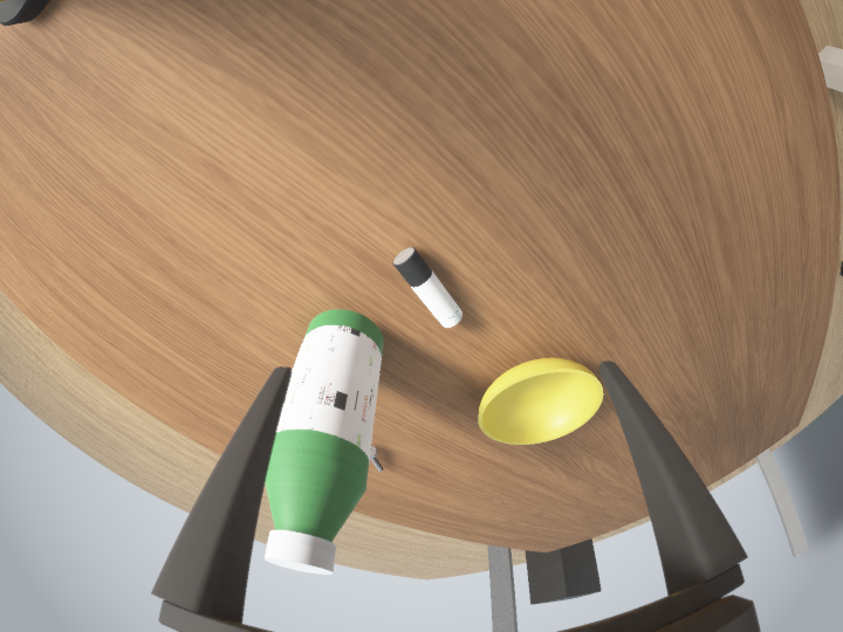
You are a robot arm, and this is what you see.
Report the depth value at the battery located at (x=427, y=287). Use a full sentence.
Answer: From the lens, the battery located at (x=427, y=287) is about 7.1 in away.
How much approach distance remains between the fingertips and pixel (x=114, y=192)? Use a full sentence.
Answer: Pixel (x=114, y=192) lies ahead of the gripper tips, along the gripper axis, by 3.8 in.
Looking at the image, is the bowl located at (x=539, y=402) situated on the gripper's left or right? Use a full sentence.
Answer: Compared with the jaws, the bowl located at (x=539, y=402) is off to the right.
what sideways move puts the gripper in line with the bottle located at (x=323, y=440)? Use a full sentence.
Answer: The sideways correction needed to align the end effector with the bottle located at (x=323, y=440) is 2.0 in to the left.
